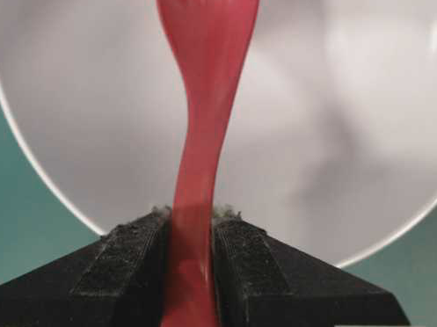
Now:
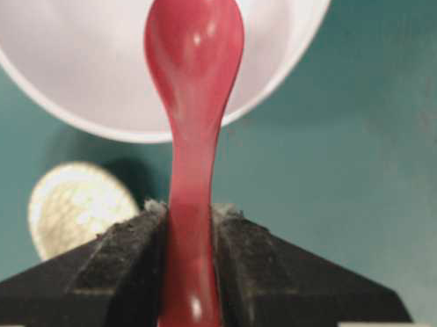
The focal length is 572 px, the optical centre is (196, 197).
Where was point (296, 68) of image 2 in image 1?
hidden
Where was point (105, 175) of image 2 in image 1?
hidden
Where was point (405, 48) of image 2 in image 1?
out of view
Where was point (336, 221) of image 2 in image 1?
out of view
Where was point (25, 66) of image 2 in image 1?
[74, 188]
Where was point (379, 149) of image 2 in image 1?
out of view
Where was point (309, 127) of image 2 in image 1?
hidden
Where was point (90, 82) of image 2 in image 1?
[152, 194]
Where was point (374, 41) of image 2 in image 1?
out of view
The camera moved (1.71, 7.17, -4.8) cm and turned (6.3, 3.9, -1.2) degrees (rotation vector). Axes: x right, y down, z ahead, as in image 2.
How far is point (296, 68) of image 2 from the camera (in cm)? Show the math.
Match in image 1: hidden, so can't triangulate
Depth by eye ≈ 27.7 cm
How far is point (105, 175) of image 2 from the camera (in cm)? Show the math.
Match in image 1: hidden, so can't triangulate
Depth by eye ≈ 28.6 cm
